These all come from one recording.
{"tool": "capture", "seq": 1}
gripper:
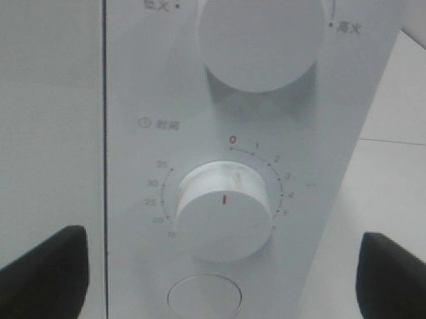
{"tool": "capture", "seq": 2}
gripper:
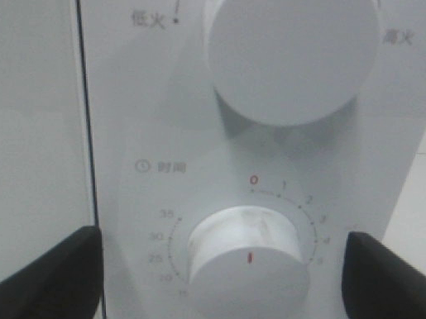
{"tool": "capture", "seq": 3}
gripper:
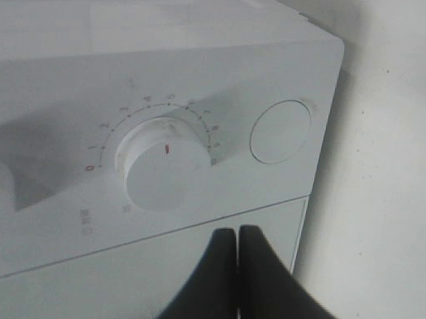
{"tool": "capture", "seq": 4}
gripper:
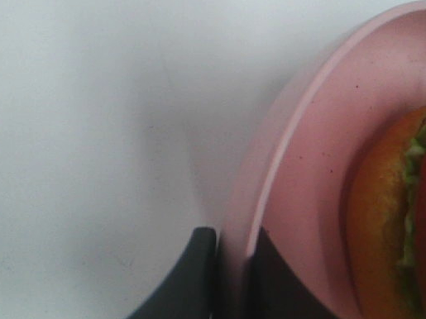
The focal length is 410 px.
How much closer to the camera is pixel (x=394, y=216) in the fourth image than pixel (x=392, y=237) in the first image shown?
17 cm

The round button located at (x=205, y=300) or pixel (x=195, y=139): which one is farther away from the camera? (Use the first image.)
the round button located at (x=205, y=300)

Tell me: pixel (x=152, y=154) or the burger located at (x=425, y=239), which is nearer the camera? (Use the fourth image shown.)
the burger located at (x=425, y=239)

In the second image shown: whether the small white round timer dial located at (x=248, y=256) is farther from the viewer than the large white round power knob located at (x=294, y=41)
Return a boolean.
true

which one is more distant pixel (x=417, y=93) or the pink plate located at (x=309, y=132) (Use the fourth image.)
pixel (x=417, y=93)

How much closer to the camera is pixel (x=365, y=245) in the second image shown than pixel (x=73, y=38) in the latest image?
7 cm

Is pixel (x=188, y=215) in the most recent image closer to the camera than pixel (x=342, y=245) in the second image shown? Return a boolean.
false

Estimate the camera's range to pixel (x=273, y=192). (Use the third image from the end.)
12 cm

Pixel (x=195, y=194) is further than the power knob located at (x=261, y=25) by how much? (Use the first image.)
3 cm

